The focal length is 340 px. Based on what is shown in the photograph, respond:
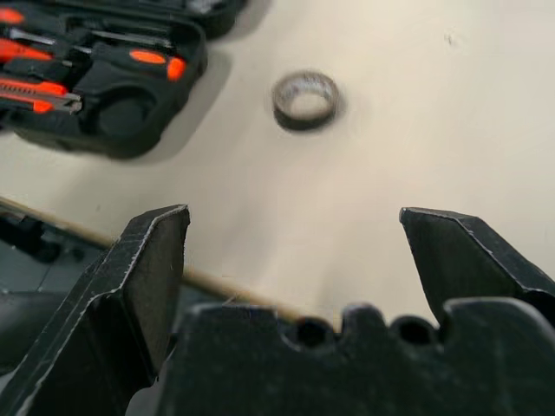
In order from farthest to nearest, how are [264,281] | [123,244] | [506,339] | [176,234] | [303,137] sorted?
[303,137]
[264,281]
[176,234]
[123,244]
[506,339]

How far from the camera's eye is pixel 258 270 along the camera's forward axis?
209 mm

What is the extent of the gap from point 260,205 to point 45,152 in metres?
0.173

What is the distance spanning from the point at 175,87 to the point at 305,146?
0.108 meters

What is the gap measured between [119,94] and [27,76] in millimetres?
85

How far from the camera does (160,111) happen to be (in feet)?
0.811

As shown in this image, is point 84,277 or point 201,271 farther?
point 201,271

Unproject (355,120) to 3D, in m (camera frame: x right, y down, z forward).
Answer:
(0.062, -0.064, 0.262)

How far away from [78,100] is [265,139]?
0.148m

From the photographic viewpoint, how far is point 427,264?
91 mm

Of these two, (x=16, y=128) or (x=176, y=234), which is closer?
(x=176, y=234)

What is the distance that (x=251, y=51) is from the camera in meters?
0.304

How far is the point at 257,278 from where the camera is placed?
20.7cm

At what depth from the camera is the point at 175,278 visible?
0.084m

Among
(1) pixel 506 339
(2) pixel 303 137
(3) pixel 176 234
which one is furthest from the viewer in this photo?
(2) pixel 303 137

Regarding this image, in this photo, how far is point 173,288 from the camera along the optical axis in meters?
0.081

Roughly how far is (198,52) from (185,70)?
0.062 feet

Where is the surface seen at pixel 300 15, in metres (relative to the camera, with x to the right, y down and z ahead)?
(0.024, -0.178, 0.321)

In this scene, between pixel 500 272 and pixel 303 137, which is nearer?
pixel 500 272

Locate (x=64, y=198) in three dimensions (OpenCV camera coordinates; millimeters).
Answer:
(-148, -4, 240)

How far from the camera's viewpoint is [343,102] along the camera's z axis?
0.889 ft

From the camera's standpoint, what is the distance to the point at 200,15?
0.302 metres
